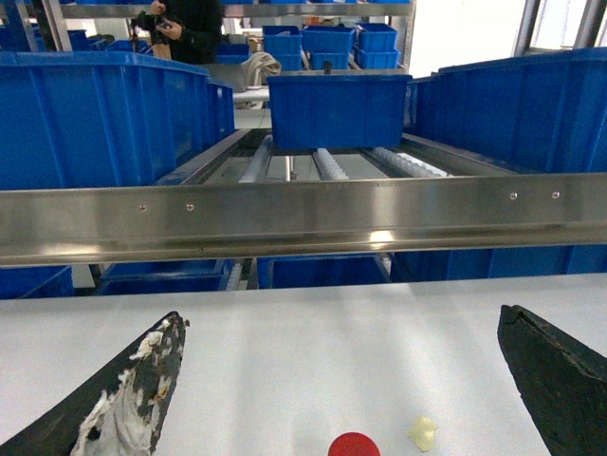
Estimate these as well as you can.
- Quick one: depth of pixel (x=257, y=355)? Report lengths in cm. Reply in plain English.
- The estimated depth of pixel (x=257, y=355) from the camera is 46.0 centimetres.
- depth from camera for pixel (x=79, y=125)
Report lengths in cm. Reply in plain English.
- In this image, the depth of pixel (x=79, y=125) is roughly 43.5 centimetres.
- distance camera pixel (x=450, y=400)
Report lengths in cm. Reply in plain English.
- In this image, the depth of pixel (x=450, y=400) is roughly 40.3 centimetres.
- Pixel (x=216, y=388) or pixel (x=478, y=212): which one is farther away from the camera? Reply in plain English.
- Between pixel (x=216, y=388) and pixel (x=478, y=212), the greater distance from the camera belongs to pixel (x=478, y=212).
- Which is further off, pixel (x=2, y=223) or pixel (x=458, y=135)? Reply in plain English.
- Of pixel (x=2, y=223) and pixel (x=458, y=135), the one farther from the camera is pixel (x=458, y=135).
